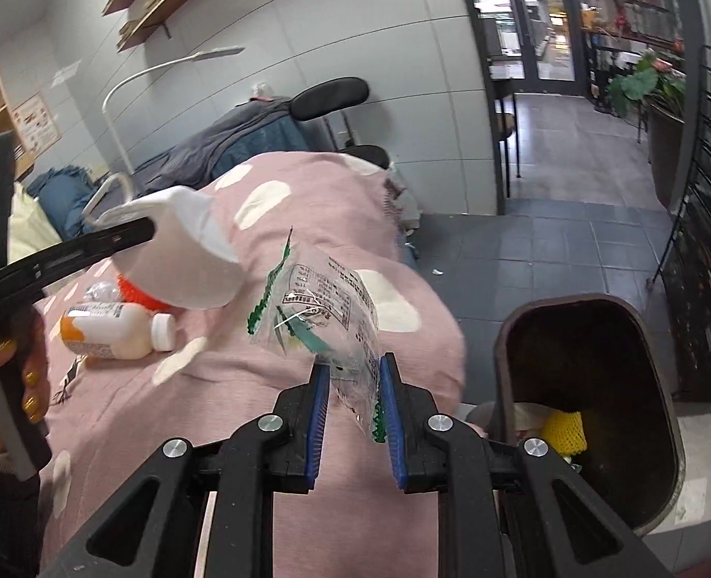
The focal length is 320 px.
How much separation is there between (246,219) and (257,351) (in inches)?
7.53

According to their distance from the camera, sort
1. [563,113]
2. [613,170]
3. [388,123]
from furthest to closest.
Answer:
[563,113]
[613,170]
[388,123]

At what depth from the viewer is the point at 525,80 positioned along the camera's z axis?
2932 mm

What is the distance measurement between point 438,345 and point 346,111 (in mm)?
1288

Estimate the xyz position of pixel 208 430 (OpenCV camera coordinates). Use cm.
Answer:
(-7.9, 7.6, 14.5)

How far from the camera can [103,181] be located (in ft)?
6.727

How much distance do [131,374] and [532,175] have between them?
2148 millimetres

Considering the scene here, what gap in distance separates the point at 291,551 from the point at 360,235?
0.240 meters

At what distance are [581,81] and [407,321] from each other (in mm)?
4442

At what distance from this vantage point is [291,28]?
3.135 feet

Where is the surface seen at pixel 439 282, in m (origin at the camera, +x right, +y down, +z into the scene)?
(0.308, -0.023, 1.139)

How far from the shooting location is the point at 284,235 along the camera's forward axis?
27.0 centimetres

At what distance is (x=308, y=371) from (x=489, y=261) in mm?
1126

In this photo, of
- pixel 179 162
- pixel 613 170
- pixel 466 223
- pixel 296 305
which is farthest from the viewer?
pixel 613 170

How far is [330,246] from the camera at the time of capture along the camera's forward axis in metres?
0.247

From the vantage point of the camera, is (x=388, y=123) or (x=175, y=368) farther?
(x=388, y=123)

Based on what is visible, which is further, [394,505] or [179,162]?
[179,162]

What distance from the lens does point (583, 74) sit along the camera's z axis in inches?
95.28

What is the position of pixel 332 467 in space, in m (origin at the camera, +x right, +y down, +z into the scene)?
(-0.010, 0.079, 0.124)

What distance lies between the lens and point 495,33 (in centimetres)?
257.6

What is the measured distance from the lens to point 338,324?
10.7 centimetres

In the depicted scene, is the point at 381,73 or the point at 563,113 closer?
the point at 381,73

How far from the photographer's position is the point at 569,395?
0.455 m
